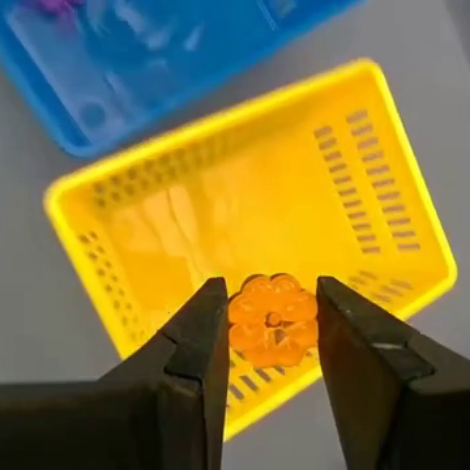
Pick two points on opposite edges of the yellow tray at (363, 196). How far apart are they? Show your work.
Physical size ≈ 11.7 cm
Edge pixels: (204, 118), (314, 383)
Size in pixels = √((314 - 204)² + (383 - 118)²) = 287 px
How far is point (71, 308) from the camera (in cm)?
19.7
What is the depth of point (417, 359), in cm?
6.5
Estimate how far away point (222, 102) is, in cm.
22.6
